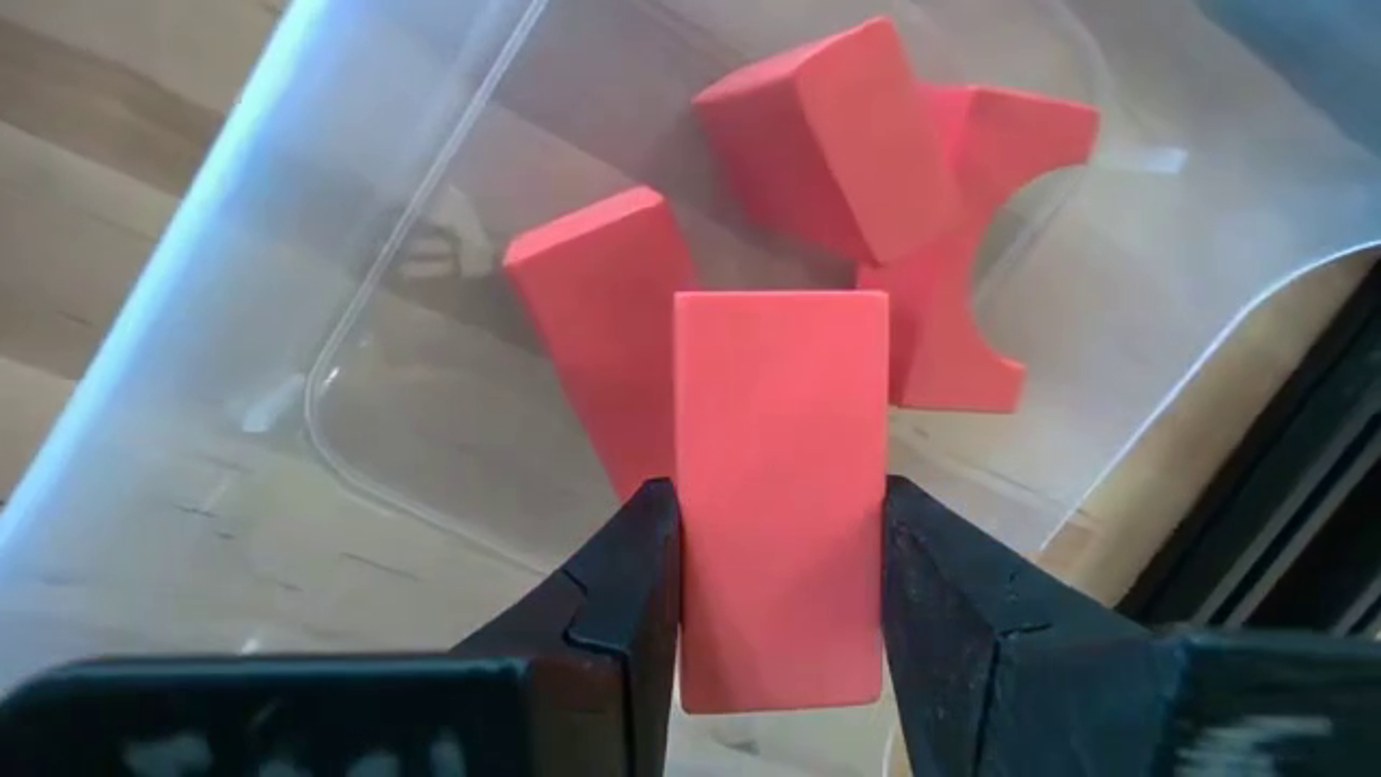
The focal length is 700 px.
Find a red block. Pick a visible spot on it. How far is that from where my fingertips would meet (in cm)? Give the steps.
Where the fingertips would meet: pixel (771, 509), depth ≈ 10.9 cm
Red block: pixel (780, 348), depth ≈ 9.5 cm
Ahead = object depth − fingertip depth = 9.5 − 10.9 = -1.4 cm
Right of the fingertips ≈ 0.0 cm
Down from the fingertips ≈ -2.4 cm
Total distance = √(ahead² + right² + down²) = √((-1.4)² + 0.0² + (-2.4)²) = 2.8 cm
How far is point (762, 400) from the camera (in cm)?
9.6
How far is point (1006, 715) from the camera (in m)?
0.063
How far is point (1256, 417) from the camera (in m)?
0.210
